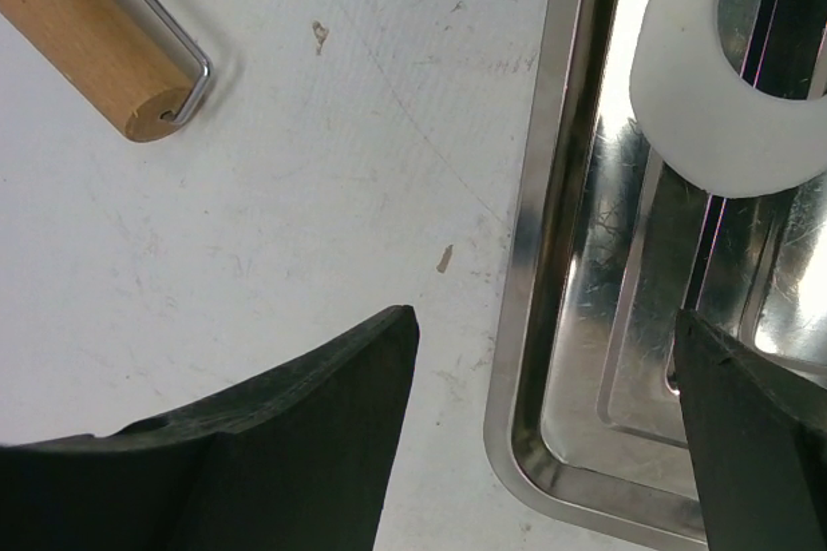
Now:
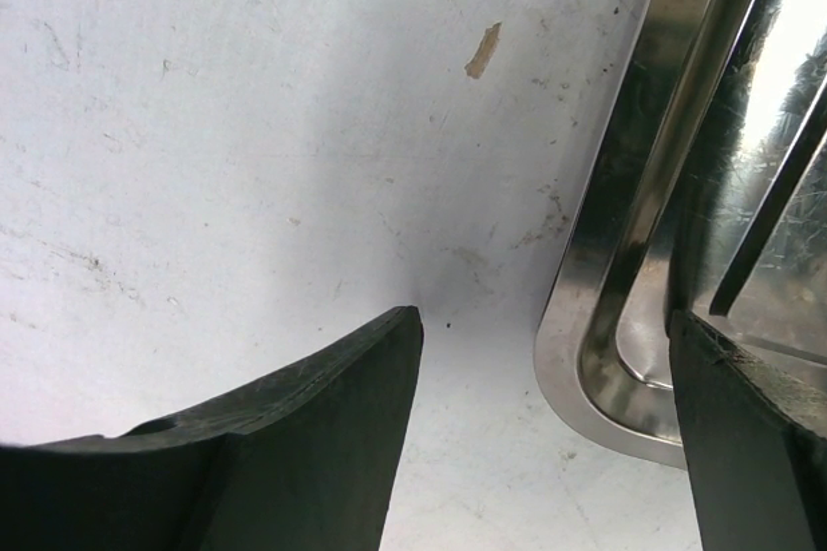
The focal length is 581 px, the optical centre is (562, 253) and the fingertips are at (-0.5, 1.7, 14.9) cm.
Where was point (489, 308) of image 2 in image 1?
[461, 410]
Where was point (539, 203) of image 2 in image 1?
[483, 342]
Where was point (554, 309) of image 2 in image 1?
[492, 405]
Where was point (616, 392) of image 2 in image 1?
[538, 461]
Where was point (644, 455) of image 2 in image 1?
[577, 522]
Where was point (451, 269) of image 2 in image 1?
[437, 385]
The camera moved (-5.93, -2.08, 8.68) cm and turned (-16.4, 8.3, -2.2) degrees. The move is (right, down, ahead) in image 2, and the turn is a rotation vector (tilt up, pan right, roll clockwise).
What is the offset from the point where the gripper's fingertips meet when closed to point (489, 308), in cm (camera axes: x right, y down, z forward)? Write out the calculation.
Match in image 1: (461, 410)
Lens distortion: small
Corrected for the turn = (461, 410) rotated by (16.4, -8.3, 2.2) degrees = (373, 237)
Shift in x = 373 - 489 = -116 px
Pixels from centre = 373 - 562 = -189 px
Depth = (focal length * move right - pixels from centre * move ahead) / shift = (581 * (-5.93) - (-189) * 8.68) / (-116) = (-3445.33 - (-1640.52)) / (-116) = -1804.81 / (-116) = 15.6 cm
Right of the camera = (x - centre x) * depth / focal length = (489 - 562) * 15.6 / 581 = -2.0 cm
Down from the camera = (y - centre y) * depth / focal length = (308 - 253) * 15.6 / 581 = 1.5 cm
From the fingertips = (right, down, depth) - fingertips = (-2.0, 1.5, 15.6) - (-0.5, 1.7, 14.9) = (-1.5, -0.2, 0.7) cm
Between the fingers? maybe
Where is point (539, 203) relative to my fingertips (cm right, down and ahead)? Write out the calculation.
Match in image 1: (483, 342)
Lens distortion: small
Corrected for the turn = (483, 342) rotated by (16.4, -8.3, 2.2) degrees = (394, 170)
Shift in x = 394 - 539 = -145 px
Pixels from centre = 394 - 562 = -168 px
Depth = (focal length * move right - pixels from centre * move ahead) / shift = (581 * (-5.93) - (-168) * 8.68) / (-145) = (-3445.33 - (-1458.24)) / (-145) = -1987.09 / (-145) = 13.7 cm
Right of the camera = (x - centre x) * depth / focal length = (539 - 562) * 13.7 / 581 = -0.5 cm
Down from the camera = (y - centre y) * depth / focal length = (203 - 253) * 13.7 / 581 = -1.2 cm
From the fingertips = (right, down, depth) - fingertips = (-0.5, -1.2, 13.7) - (-0.5, 1.7, 14.9) = (0.0, -2.9, -1.2) cm
Between the fingers? no
